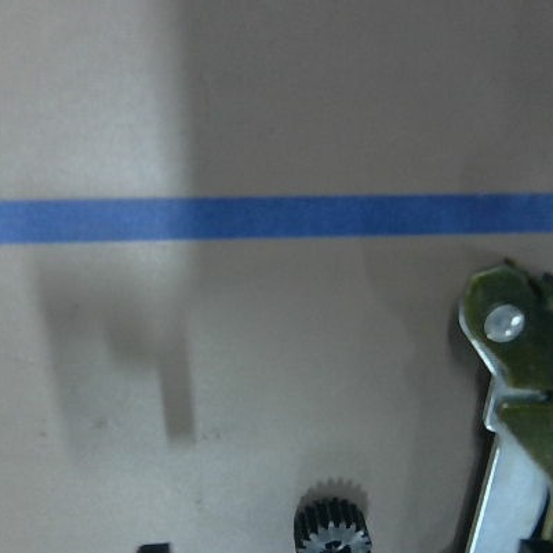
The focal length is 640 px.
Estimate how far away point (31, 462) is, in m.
0.172
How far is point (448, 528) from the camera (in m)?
0.196
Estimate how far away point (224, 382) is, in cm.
16.8
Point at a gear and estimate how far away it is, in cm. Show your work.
Position in the image: (333, 541)
Opposite edges: (295, 545), (367, 533)
Size in the image = √((367 - 295)² + (545 - 533)²) = 73 px
Real size ≈ 2.1 cm
Distance from the camera = focal length × real size / size in the image = 640 × 2.1 / 73 = 18.4 cm
